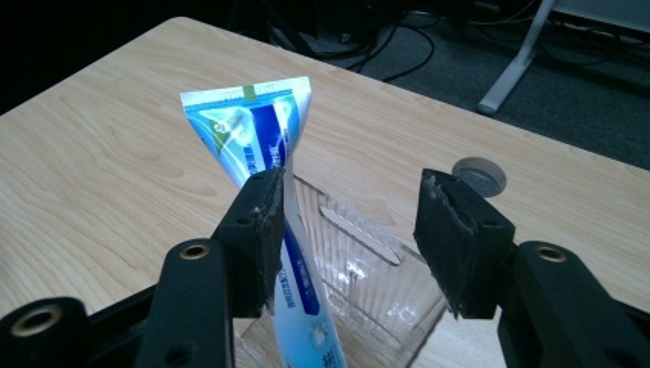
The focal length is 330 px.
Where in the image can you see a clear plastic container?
(361, 282)

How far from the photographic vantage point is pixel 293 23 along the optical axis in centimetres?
156.8

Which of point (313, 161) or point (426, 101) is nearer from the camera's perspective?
point (313, 161)

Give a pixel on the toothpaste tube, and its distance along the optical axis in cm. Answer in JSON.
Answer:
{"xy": [264, 141], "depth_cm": 14.3}

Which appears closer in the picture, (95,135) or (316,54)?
(95,135)

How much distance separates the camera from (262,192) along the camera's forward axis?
0.290ft

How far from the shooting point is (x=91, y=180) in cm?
35.3

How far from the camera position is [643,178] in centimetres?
30.3

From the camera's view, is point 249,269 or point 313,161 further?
point 313,161

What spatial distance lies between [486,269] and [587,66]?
1.81m

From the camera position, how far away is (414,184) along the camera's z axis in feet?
1.04

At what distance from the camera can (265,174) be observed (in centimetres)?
10.1

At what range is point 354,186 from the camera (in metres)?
0.32

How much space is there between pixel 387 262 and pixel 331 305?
0.10m

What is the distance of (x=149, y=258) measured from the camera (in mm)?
291

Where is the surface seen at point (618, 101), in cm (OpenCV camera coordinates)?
(113.7, -31.6, 127.9)

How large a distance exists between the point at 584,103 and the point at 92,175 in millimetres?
1597

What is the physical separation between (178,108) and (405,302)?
1.183 feet

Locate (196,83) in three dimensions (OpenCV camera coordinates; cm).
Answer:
(-17.0, -13.4, 44.4)
